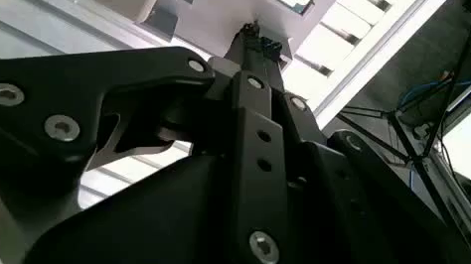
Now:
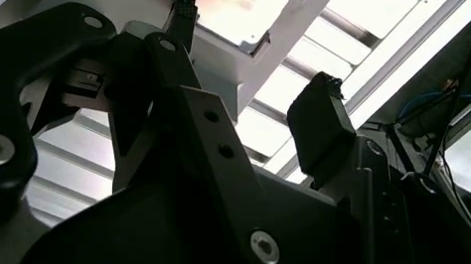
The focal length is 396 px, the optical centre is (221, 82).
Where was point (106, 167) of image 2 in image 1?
hidden
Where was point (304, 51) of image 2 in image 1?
[336, 13]
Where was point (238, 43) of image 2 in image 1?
[293, 5]
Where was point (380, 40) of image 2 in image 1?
[390, 5]
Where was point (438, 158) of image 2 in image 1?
[436, 144]
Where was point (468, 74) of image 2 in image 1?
[463, 66]
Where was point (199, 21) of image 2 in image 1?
out of view
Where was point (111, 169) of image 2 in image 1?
hidden
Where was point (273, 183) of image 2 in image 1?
on the gripper
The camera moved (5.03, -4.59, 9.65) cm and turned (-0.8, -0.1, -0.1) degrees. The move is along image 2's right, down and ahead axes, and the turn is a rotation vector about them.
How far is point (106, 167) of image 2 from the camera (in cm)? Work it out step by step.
Match in image 1: hidden, so can't triangulate
Depth ≈ 31.3 cm
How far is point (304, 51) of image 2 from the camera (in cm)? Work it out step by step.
Match in image 1: (336, 13)
Lens distortion: small
With the camera's turn undone = (336, 13) rotated by (0.8, 0.1, 0.1) degrees = (337, 7)
Parallax in y = 7 - 51 = -44 px
Pixels from centre = 7 - 82 = -75 px
Depth = (focal length * move down - pixels from centre * move ahead) / parallax = (396 * (-4.59) - (-75) * 9.65) / (-44) = (-1817.64 - (-723.75)) / (-44) = -1093.89 / (-44) = 24.9 cm
